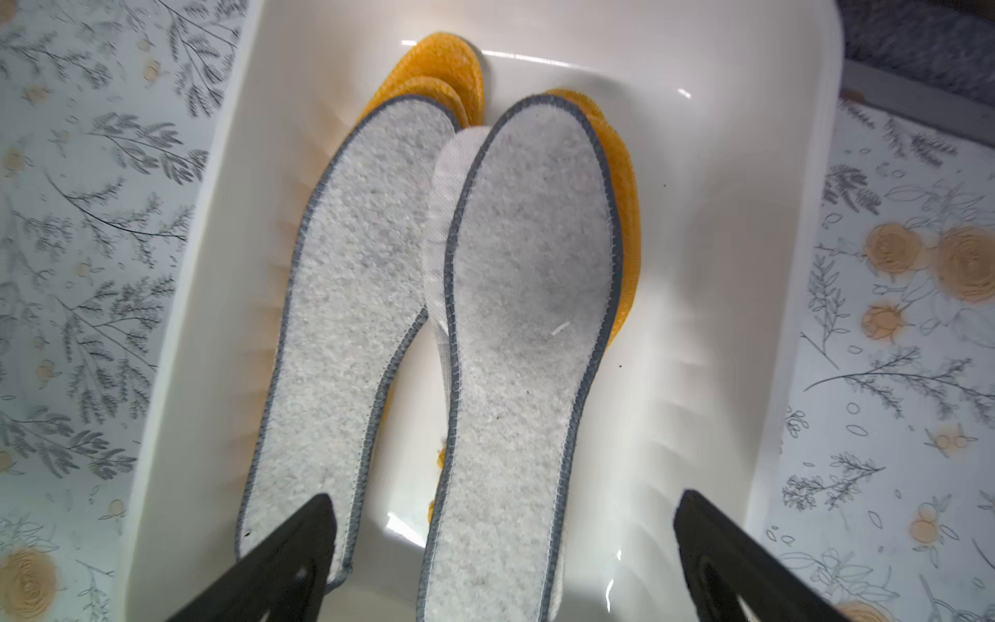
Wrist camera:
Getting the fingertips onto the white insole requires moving 0.032 metres to the left, 0.050 metres up and 0.117 metres forward.
